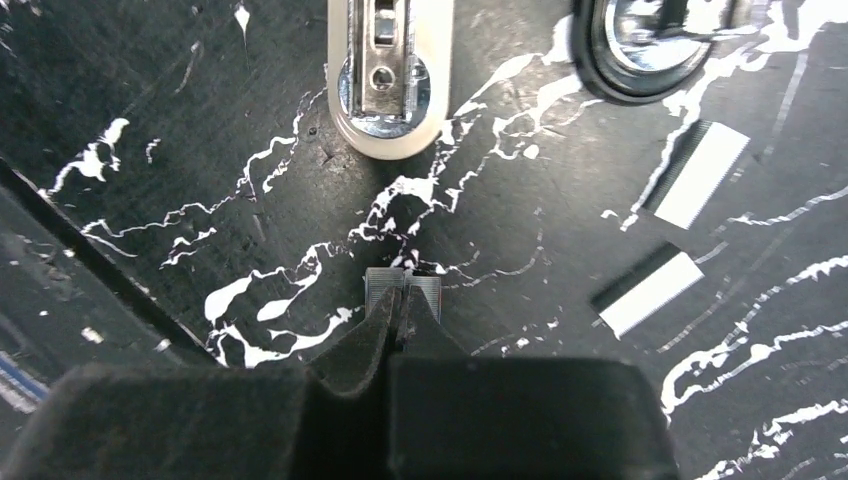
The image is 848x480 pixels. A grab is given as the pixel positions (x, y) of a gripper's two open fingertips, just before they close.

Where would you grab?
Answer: [[644, 150], [733, 195]]

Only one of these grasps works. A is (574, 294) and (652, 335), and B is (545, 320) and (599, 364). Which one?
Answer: A

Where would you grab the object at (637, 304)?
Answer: [[613, 257], [669, 317]]

